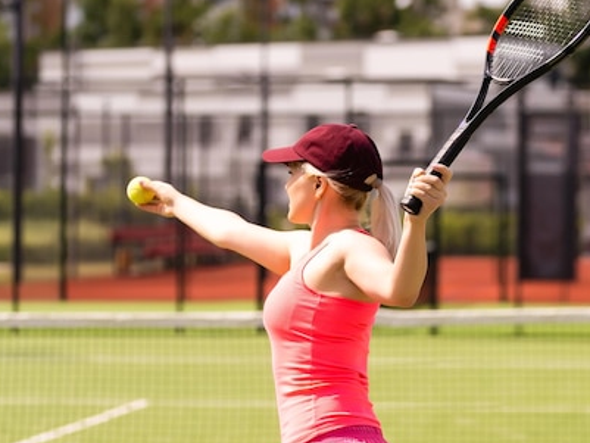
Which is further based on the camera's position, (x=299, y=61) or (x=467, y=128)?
(x=299, y=61)

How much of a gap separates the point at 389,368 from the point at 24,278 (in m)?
17.9

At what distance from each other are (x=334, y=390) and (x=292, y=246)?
0.54 metres

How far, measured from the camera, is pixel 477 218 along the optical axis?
45634mm

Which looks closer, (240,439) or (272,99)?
(240,439)

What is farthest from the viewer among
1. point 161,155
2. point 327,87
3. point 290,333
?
point 327,87

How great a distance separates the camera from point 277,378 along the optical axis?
4392 millimetres

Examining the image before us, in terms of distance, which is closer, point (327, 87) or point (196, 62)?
point (327, 87)

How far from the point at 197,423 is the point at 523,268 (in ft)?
40.9

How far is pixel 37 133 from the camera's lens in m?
62.6

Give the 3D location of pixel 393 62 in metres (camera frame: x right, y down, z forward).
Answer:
(4.47, -7.20, 72.31)

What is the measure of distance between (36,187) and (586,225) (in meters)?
23.9

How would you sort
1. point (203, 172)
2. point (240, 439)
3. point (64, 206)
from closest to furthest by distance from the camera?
point (240, 439) → point (64, 206) → point (203, 172)

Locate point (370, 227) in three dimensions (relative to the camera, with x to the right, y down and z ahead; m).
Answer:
(0.21, 0.02, 4.39)

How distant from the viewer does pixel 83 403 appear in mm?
13184

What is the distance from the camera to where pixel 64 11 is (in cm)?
2797

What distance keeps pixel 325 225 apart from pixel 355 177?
6.5 inches

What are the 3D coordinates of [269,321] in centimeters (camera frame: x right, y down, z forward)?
(-7, 28, 439)

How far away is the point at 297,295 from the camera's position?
4302 millimetres

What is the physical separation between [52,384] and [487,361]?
16.2 ft

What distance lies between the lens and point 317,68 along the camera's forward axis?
246 ft

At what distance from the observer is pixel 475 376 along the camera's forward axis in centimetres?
1558

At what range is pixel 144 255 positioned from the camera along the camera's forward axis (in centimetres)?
3336
